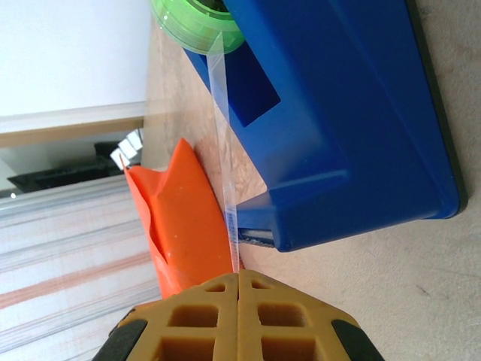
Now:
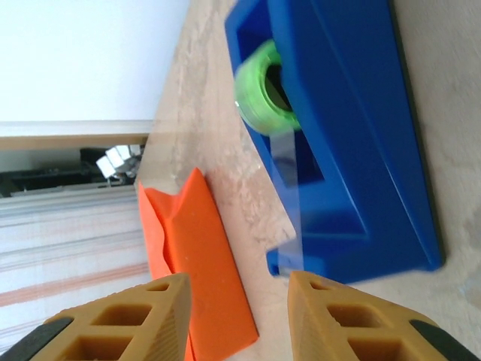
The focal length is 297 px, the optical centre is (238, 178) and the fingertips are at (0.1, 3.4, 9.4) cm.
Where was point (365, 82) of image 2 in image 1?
out of view
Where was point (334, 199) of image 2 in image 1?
[299, 128]
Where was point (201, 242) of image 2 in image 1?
[192, 218]
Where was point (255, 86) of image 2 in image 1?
out of view
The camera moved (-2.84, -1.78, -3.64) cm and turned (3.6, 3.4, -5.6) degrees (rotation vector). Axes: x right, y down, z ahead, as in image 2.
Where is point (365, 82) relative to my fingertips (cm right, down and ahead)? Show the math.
Same point in image 1: out of view, so can't triangulate
Depth ≈ 12.8 cm
Right of the camera = (x - centre x) * depth / focal length = (365 - 238) * 12.8 / 297 = 5.5 cm
Down from the camera = (y - centre y) * depth / focal length = (82 - 178) * 12.8 / 297 = -4.1 cm
From the fingertips = (right, down, depth) - fingertips = (5.5, -4.1, 12.8) - (0.1, 3.4, 9.4) = (5.4, -7.5, 3.4) cm
Would the fingertips close on that exact spot? no
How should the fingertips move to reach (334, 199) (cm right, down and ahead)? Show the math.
Same point in image 1: (299, 128)
Lens distortion: small
Without the rotation = (299, 128) rotated by (-3.6, -3.4, 5.6) degrees = (284, 153)
Parallax in x = 284 - 334 = -50 px
Pixels from centre = 284 - 238 = 46 px
Depth = (focal length * move right - pixels from centre * move ahead) / parallax = (297 * (-2.84) - 46 * (-3.64)) / (-50) = (-843.48 - (-167.44)) / (-50) = -676.04 / (-50) = 13.5 cm
Right of the camera = (x - centre x) * depth / focal length = (334 - 238) * 13.5 / 297 = 4.4 cm
Down from the camera = (y - centre y) * depth / focal length = (199 - 178) * 13.5 / 297 = 1.0 cm
From the fingertips = (right, down, depth) - fingertips = (4.4, 1.0, 13.5) - (0.1, 3.4, 9.4) = (4.3, -2.4, 4.1) cm
Would the fingertips close on that exact spot? no
